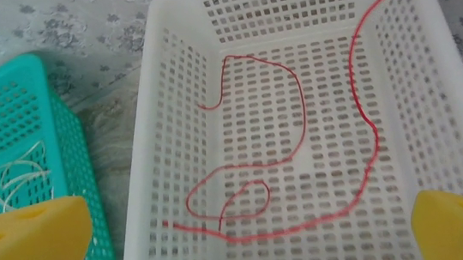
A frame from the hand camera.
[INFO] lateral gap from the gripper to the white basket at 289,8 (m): right by 0.05
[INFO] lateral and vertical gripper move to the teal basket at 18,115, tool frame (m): left by 0.28, then down by 0.13
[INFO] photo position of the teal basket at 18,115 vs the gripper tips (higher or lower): higher
